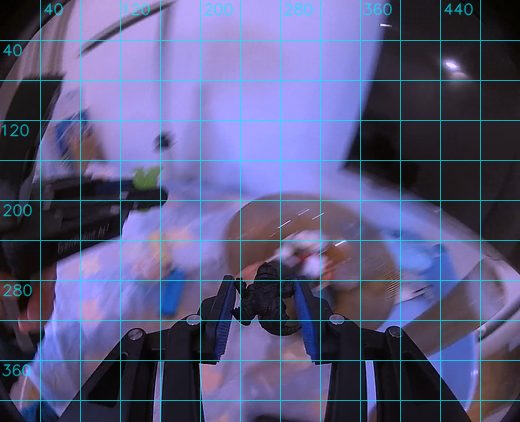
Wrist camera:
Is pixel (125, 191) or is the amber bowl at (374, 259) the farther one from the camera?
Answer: I'd go with the amber bowl at (374, 259).
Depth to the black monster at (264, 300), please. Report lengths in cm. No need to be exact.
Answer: It's roughly 12 cm from the lens.
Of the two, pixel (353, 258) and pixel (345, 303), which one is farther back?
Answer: Pixel (353, 258), I'd say.
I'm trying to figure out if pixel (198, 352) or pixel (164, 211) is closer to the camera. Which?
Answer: Pixel (198, 352) is nearer the lens.
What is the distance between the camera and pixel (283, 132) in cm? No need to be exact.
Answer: It's 35 cm away.
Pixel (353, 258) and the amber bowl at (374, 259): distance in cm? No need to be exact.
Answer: roughly 4 cm
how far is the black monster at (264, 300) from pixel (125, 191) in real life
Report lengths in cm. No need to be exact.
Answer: Roughly 13 cm.
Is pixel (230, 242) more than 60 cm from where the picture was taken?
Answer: No.
